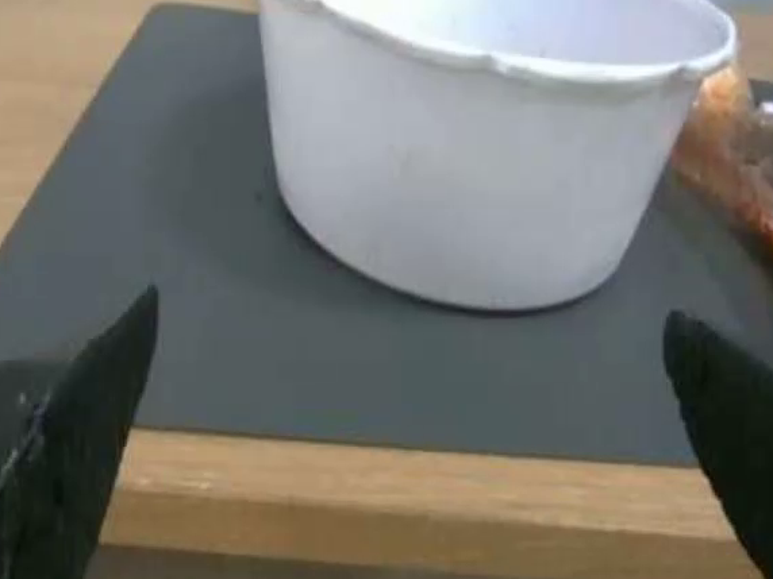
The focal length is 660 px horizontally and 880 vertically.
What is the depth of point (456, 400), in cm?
25.2
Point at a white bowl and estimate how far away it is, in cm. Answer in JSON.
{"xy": [487, 80], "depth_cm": 23.0}
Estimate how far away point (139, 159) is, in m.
0.354
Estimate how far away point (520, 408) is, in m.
0.253
